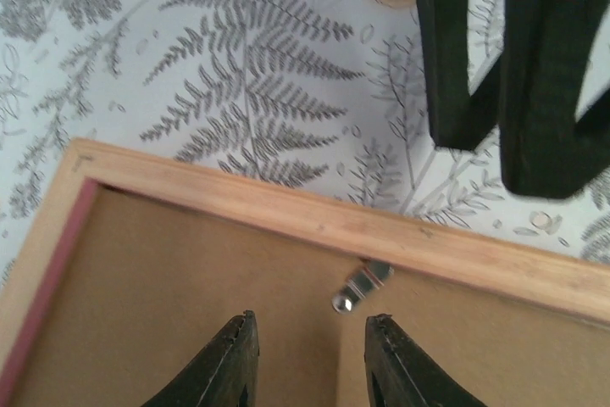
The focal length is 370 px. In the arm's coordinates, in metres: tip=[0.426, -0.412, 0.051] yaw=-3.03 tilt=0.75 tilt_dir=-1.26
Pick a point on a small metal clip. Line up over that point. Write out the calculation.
Small metal clip: at (365, 281)
Spot straight below the gripper: (325, 330)
Error right in the picture ≈ 0.014 m
Error up in the picture ≈ 0.015 m
Picture right, in the arm's axes = (cos(yaw), sin(yaw)) = (cos(-3.03), sin(-3.03)) = (-0.994, -0.111)
Picture up, in the arm's axes = (-sin(yaw), cos(yaw)) = (0.111, -0.994)
Move = error right * picture right + error up * picture up = 0.014 * (-0.994, -0.111) + 0.015 * (0.111, -0.994) = (-0.012, -0.016) m
New position = tip + move = (0.426, -0.412) + (-0.012, -0.016) = (0.414, -0.428) m
Distance to move = sqrt((-0.012)^2 + (-0.016)^2) = 0.02000 m
Lined up before moving (within 0.02 m)? 0.02000 >= 0.02, so no
